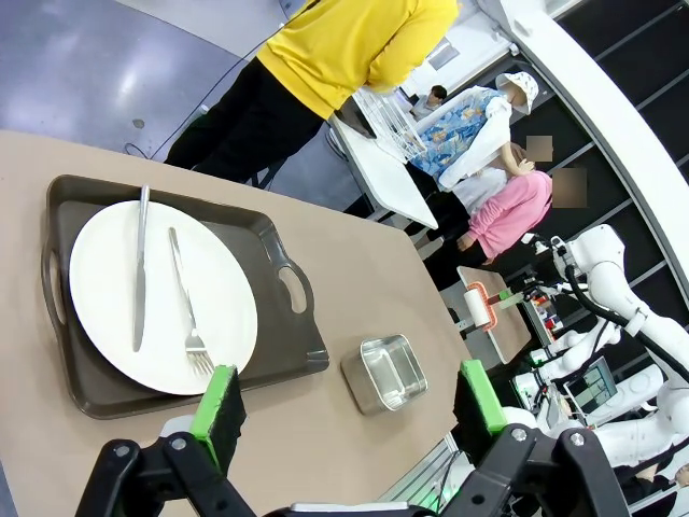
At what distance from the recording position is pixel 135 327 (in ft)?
1.25

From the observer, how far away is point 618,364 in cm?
324.4

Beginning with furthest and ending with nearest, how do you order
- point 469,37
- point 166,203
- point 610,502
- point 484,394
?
point 469,37 > point 166,203 > point 484,394 > point 610,502

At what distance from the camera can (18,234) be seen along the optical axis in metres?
0.32

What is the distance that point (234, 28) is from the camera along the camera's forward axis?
9.439ft

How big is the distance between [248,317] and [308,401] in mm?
151

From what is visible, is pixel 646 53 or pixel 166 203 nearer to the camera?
pixel 166 203

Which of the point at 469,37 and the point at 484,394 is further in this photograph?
the point at 469,37

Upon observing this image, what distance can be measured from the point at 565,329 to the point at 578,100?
2.53 meters

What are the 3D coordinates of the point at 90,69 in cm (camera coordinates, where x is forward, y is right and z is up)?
(165.2, -139.7, 107.8)

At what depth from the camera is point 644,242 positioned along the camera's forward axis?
3159 millimetres

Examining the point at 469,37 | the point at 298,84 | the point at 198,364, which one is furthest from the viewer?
the point at 469,37

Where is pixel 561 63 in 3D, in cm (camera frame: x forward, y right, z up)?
(338.9, 236.3, 218.5)

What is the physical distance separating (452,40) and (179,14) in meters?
3.04

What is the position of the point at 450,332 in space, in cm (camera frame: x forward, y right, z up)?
(112.2, 31.8, -20.1)

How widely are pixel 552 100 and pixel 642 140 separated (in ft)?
3.54

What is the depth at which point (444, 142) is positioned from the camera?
6.823 ft

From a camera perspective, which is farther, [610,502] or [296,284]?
[296,284]

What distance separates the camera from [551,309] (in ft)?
13.53

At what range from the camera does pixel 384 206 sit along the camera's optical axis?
4.444ft

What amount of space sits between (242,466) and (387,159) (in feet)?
4.86

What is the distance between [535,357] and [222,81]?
9.829 ft

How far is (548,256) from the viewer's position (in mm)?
886
